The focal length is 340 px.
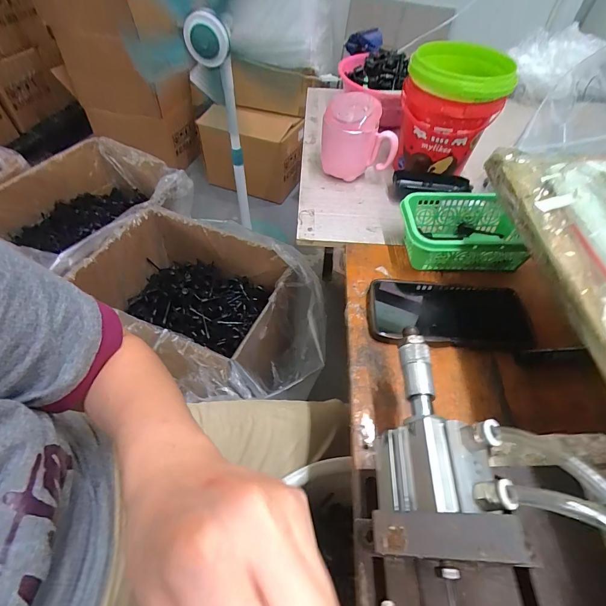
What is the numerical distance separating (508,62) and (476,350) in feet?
1.23

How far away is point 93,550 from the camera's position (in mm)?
289

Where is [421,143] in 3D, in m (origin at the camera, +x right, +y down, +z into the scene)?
(0.167, -0.225, 0.479)

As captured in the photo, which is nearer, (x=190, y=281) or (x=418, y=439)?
(x=418, y=439)

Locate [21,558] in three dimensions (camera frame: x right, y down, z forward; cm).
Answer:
(-16.1, 14.6, 19.4)

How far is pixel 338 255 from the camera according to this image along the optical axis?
0.99 meters

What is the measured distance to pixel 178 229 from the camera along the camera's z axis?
0.88 meters

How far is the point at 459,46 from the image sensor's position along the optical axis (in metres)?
0.48

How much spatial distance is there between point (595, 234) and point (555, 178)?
7.1cm

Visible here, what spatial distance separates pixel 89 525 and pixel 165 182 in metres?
0.92

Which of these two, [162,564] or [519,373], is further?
[519,373]

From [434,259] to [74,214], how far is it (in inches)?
44.31

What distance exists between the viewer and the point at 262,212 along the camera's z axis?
1605mm

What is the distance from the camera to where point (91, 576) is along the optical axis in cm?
28.2

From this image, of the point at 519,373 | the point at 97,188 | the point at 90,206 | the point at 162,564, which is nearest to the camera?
the point at 162,564

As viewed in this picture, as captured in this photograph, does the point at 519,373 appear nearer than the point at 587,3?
Yes

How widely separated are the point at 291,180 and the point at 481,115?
117.3 centimetres

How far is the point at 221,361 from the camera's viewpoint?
2.069 ft

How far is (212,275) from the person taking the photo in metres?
0.93

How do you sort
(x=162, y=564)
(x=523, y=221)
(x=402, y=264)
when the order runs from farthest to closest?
(x=402, y=264) → (x=523, y=221) → (x=162, y=564)

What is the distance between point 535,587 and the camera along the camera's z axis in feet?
0.65

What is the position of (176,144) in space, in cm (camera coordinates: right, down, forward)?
(-61.1, -76.6, 164.2)

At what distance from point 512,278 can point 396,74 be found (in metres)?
0.41
